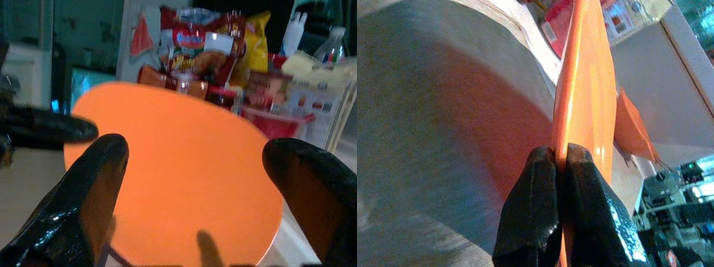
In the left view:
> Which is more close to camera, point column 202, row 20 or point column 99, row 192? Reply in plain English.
I'd say point column 99, row 192.
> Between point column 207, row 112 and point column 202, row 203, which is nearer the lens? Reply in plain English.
Looks like point column 202, row 203.
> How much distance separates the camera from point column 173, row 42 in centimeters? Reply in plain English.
Point column 173, row 42 sits about 49.6 cm away.
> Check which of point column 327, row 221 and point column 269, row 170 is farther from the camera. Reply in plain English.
Point column 269, row 170, I'd say.
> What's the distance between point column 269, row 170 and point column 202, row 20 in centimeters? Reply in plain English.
They're about 50.1 cm apart.
